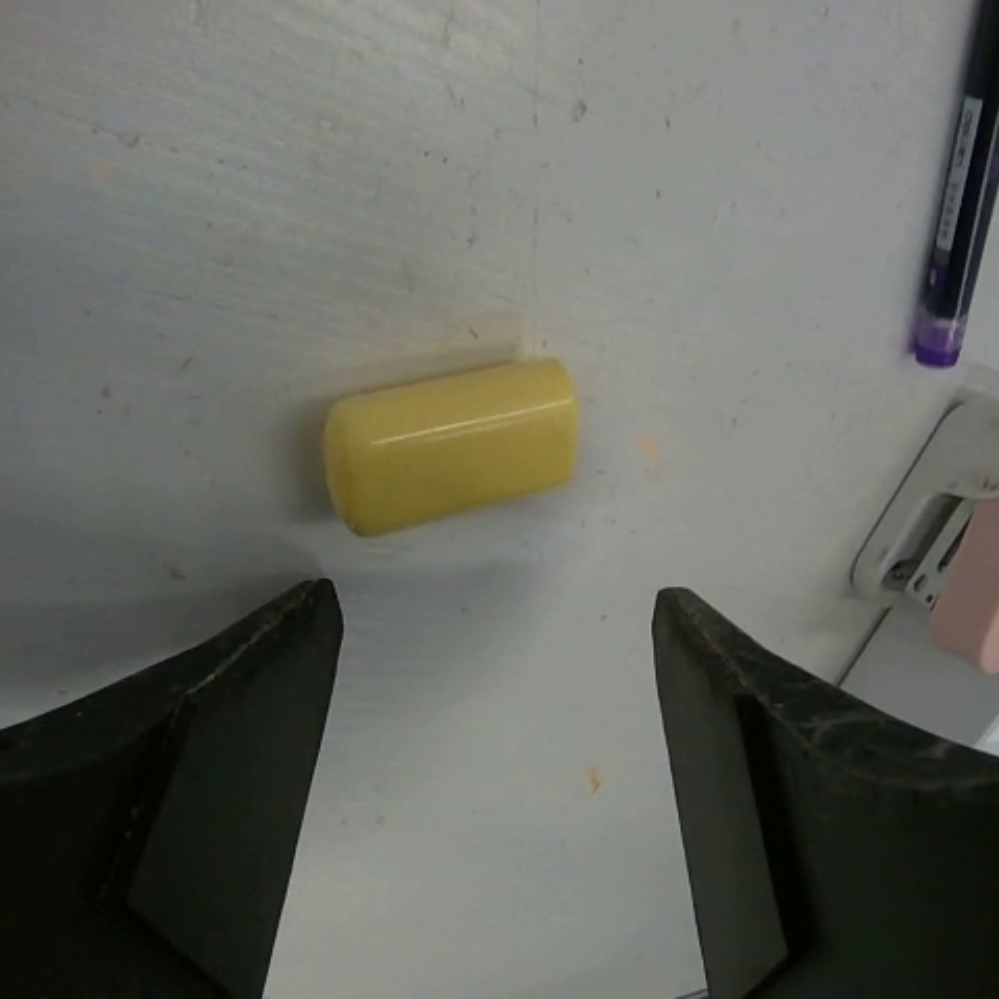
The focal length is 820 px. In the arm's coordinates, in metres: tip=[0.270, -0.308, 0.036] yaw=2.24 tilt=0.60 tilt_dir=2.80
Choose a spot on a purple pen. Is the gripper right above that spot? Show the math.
Purple pen: at (975, 175)
Where the gripper would land: (453, 552)
Offset right in the picture ≈ 0.113 m
Offset up in the picture ≈ 0.062 m
Picture right, in the arm's axes = (cos(yaw), sin(yaw)) = (cos(2.24), sin(2.24)) = (-0.620, 0.784)
Picture up, in the arm's axes = (-sin(yaw), cos(yaw)) = (-0.784, -0.620)
Move = offset right × picture right + offset up × picture up = 0.113 × (-0.620, 0.784) + 0.062 × (-0.784, -0.620) = (-0.119, 0.050) m
Goal = tip + move = (0.270, -0.308) + (-0.119, 0.050) = (0.151, -0.258) m
Length of the move = √((-0.119)² + 0.050²) = 0.129 m
Lined up (within 0.02 m)? 0.129 ≥ 0.02, so no
